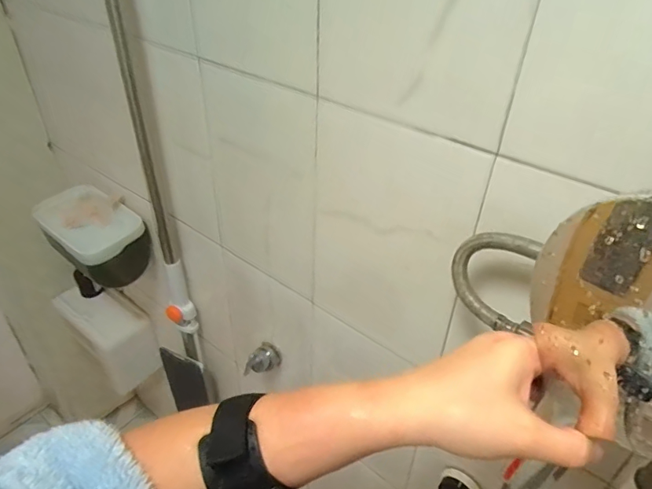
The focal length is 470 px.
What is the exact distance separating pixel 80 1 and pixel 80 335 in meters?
0.791

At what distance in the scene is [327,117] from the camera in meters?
0.517

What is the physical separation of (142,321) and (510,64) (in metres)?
1.086

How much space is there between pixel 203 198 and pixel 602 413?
628 millimetres

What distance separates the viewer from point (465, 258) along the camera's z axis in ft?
1.350

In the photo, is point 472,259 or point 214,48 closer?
point 472,259

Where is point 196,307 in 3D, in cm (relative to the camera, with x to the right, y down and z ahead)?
(-25.5, 12.5, 92.5)

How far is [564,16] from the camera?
0.328 metres

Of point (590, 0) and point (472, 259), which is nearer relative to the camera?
point (590, 0)

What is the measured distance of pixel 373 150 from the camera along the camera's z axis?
0.499 meters

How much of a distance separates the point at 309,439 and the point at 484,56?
314 mm

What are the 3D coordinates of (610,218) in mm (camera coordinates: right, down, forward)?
(197, -18, 324)

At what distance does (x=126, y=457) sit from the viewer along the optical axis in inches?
10.29

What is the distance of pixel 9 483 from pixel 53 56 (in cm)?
97.5

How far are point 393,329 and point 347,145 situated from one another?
23.5cm

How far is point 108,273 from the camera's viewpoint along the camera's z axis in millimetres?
890

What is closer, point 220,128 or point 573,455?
point 573,455

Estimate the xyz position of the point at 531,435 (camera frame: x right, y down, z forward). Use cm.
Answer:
(10.6, 9.9, 24.3)

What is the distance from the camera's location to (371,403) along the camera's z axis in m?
0.263

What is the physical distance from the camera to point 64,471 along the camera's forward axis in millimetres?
251

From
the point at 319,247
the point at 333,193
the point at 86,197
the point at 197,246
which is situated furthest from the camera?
the point at 86,197

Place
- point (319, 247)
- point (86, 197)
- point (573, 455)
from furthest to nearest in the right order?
1. point (86, 197)
2. point (319, 247)
3. point (573, 455)

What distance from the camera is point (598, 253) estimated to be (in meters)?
0.332
